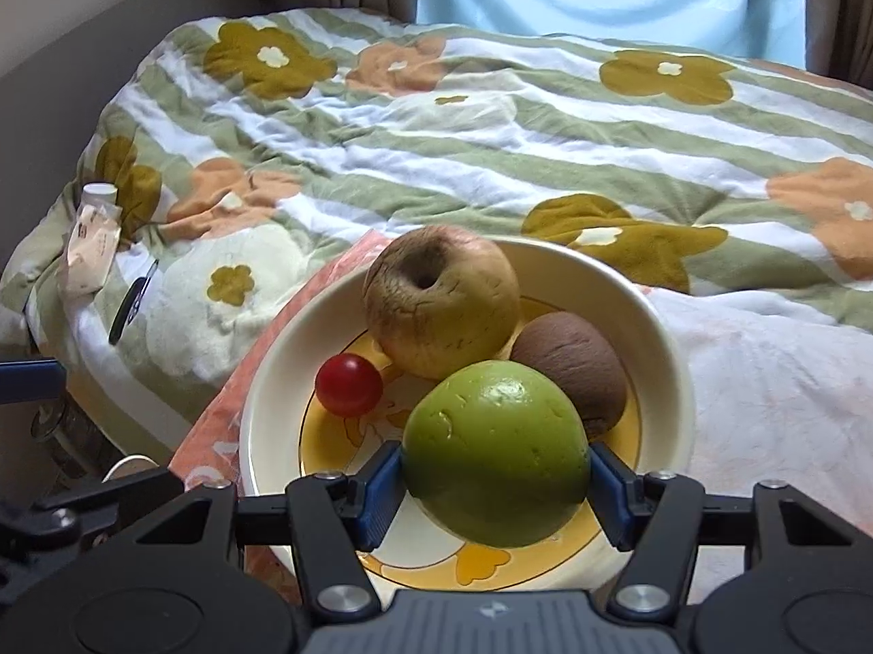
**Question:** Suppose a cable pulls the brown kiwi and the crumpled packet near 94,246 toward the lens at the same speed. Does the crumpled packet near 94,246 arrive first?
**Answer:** no

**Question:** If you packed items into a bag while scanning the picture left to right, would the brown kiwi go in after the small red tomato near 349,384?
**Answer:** yes

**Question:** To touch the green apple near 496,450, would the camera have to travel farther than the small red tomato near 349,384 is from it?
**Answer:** no

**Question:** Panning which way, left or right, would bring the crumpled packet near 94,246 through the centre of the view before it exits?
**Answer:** left

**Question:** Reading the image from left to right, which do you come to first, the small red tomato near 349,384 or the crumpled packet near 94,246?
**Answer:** the crumpled packet

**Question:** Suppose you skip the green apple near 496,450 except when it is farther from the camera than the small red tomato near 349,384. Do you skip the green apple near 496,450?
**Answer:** yes

